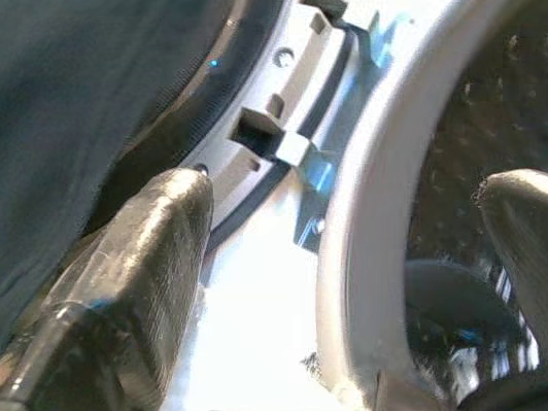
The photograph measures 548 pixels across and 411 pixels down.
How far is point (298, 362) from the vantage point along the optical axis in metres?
0.19

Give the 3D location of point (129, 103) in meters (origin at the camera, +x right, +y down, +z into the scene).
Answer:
(-0.058, -0.041, 0.169)

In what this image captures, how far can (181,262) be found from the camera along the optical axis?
0.08 metres

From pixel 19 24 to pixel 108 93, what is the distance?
54 millimetres

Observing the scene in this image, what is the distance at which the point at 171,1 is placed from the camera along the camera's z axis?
191 millimetres

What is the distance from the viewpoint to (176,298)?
0.08m

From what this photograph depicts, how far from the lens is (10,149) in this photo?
0.17m

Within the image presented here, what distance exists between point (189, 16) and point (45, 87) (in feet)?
0.23

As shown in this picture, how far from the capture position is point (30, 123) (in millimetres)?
171

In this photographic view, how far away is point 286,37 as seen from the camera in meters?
0.22

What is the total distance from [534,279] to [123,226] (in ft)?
0.26

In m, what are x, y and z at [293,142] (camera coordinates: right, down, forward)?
(0.010, -0.033, 0.216)

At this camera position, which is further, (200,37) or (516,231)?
(200,37)

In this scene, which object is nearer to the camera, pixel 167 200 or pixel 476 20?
pixel 167 200

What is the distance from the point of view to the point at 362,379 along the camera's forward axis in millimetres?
187

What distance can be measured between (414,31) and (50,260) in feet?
0.69

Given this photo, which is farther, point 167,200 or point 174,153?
point 174,153

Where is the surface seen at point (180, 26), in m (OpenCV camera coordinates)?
(-0.043, -0.083, 0.192)

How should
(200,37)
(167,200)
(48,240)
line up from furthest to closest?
(200,37) > (48,240) > (167,200)

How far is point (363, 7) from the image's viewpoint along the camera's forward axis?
9.11 inches

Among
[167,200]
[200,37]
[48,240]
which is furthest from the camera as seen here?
[200,37]

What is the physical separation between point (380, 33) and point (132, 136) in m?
0.15

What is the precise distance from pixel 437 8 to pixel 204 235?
20.5 centimetres
